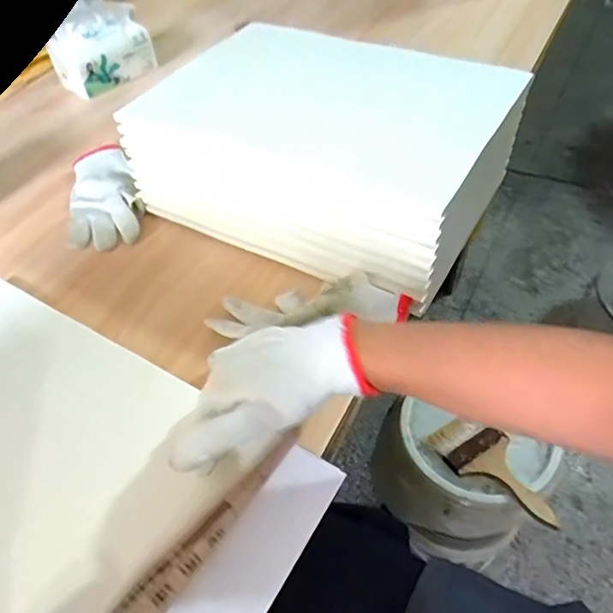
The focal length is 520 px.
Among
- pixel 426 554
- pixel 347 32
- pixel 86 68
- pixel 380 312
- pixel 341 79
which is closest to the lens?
pixel 380 312

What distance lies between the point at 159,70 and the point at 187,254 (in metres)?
0.443

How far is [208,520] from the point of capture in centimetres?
35.5

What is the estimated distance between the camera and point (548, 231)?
180.9 cm

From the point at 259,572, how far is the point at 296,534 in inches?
1.48

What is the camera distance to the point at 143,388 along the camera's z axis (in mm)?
484

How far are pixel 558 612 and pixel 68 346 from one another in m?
0.547

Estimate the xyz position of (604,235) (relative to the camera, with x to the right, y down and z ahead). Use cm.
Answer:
(98.7, -23.4, 171.4)

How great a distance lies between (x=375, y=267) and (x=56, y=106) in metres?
0.646

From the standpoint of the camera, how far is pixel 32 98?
82.9cm

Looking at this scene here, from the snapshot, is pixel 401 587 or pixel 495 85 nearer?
pixel 401 587

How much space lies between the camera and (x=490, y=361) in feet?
1.074

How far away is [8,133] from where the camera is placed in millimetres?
808

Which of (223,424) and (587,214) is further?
(587,214)

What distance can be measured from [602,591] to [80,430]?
44.98 inches

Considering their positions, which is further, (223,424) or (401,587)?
(401,587)

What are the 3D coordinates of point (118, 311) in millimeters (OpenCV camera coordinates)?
(-201, 5, 553)

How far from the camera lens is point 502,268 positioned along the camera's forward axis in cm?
162.6

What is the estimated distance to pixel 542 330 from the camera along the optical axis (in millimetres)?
341

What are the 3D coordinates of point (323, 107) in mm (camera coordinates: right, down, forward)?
(23, -270, 702)

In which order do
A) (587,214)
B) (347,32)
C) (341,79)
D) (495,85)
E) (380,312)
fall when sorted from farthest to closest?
(587,214) → (347,32) → (341,79) → (495,85) → (380,312)

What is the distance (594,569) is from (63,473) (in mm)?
1142

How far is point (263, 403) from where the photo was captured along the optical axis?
1.087ft
